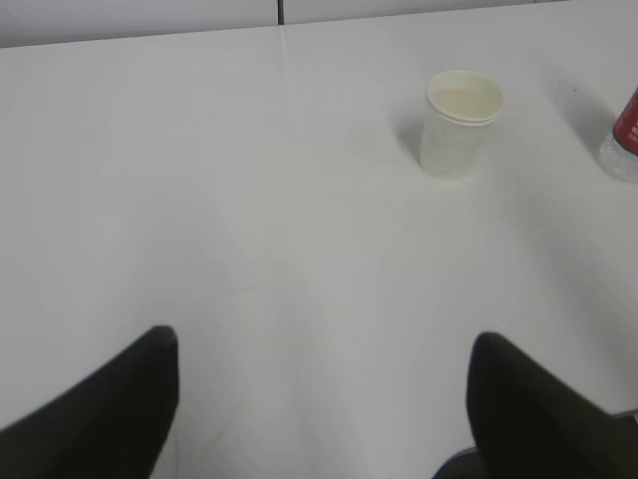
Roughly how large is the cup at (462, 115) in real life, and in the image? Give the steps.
Real size ≈ 10.4 cm
Edges: (455, 179), (467, 71)
Apparent size = √((467 - 455)² + (179 - 71)²) = 109 px
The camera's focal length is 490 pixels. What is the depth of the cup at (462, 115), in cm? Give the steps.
Depth = focal length × real size / apparent size = 490 × 10.4 / 109 = 46.8 cm
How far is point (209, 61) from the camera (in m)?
0.632
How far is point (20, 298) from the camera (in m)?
0.395
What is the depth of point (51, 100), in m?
0.569
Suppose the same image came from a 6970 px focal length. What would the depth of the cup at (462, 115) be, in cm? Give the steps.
Depth = focal length × real size / apparent size = 6970 × 10.4 / 109 = 665.0 cm
